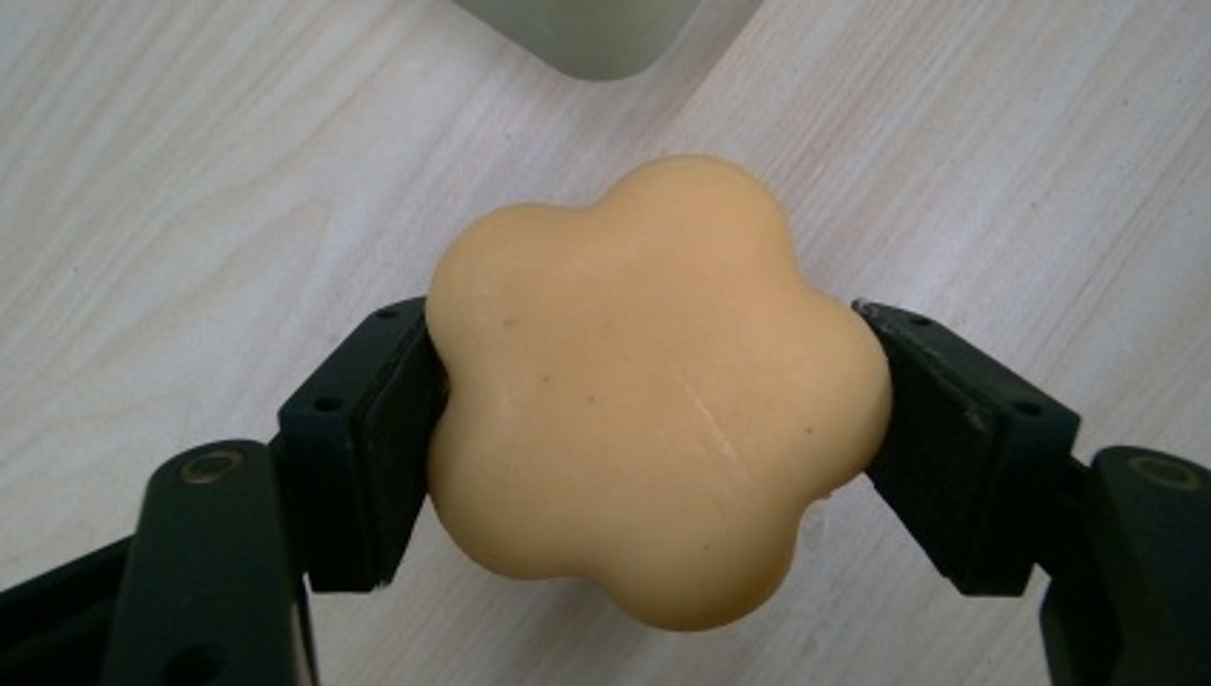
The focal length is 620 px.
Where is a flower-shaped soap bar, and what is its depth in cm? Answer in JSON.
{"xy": [669, 384], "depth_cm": 7.7}
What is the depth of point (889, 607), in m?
0.140
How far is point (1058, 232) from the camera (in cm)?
14.8
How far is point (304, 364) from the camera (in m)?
0.147
